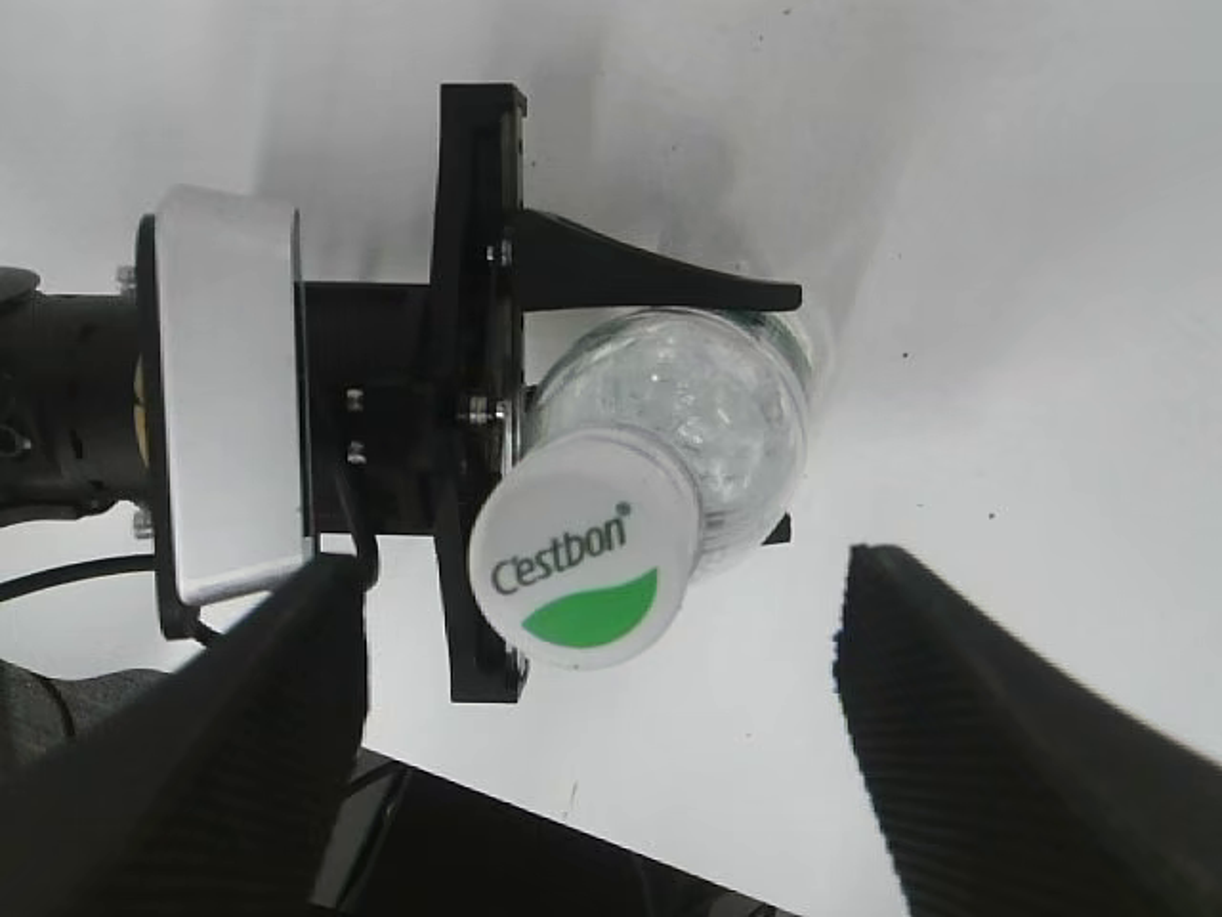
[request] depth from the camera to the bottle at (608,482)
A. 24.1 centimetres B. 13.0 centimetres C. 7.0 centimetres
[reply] B.
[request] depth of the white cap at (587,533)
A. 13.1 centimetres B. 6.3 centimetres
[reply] A.
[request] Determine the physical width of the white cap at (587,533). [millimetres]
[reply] 31 millimetres
